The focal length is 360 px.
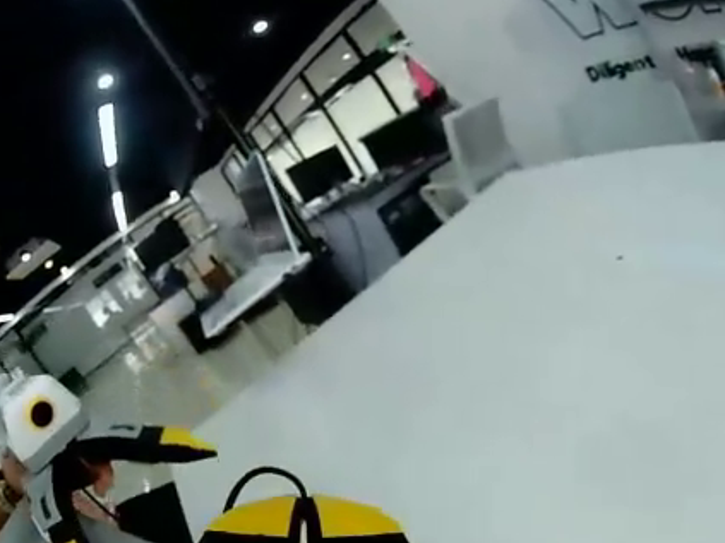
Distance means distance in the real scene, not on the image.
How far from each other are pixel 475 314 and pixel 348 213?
6.107 feet

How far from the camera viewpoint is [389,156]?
11.586 feet

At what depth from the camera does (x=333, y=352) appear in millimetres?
563

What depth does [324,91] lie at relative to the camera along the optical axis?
3893 millimetres

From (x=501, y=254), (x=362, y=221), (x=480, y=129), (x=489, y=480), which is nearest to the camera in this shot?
(x=489, y=480)

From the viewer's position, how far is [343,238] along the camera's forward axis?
7.771 ft

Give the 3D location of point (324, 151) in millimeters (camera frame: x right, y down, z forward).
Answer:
(-284, -996, 2871)

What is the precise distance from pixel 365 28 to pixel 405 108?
3.118ft

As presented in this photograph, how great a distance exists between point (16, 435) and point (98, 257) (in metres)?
5.44

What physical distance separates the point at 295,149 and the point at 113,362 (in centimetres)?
400.7

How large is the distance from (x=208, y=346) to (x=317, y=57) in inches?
139.29

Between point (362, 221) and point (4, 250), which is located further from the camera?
point (4, 250)

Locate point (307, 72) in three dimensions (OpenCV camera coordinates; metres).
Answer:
(-0.558, -2.414, 3.862)

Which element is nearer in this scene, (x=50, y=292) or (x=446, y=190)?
(x=446, y=190)

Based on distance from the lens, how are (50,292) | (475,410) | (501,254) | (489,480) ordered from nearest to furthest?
1. (489,480)
2. (475,410)
3. (501,254)
4. (50,292)

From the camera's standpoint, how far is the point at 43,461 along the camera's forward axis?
16.8 cm

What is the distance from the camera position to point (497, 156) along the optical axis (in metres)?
1.73

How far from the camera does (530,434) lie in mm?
255

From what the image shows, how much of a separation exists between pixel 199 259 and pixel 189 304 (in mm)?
988

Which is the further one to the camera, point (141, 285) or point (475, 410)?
point (141, 285)

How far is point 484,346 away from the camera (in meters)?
0.39

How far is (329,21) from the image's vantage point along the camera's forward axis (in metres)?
3.03

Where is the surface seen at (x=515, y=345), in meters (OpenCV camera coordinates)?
(0.170, 0.075, 0.369)
